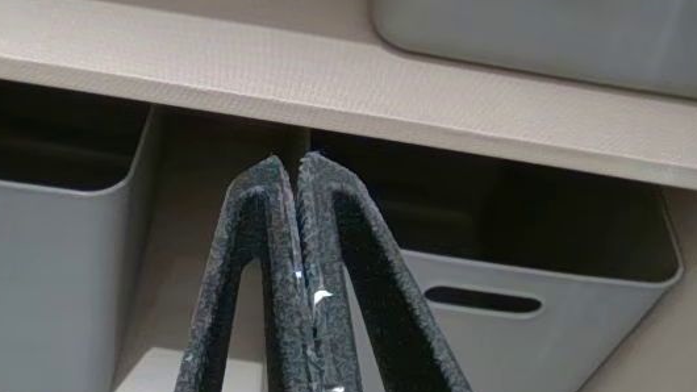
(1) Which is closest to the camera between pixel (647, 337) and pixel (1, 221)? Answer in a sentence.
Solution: Of pixel (647, 337) and pixel (1, 221), nearest the camera position is pixel (1, 221).
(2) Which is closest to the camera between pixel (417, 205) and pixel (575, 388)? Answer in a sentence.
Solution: Of pixel (417, 205) and pixel (575, 388), nearest the camera position is pixel (575, 388).
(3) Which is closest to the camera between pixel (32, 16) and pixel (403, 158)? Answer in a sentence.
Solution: Of pixel (32, 16) and pixel (403, 158), nearest the camera position is pixel (32, 16).
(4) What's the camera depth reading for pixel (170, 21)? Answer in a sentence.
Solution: Along the camera's viewing axis, pixel (170, 21) is 0.488 meters out.
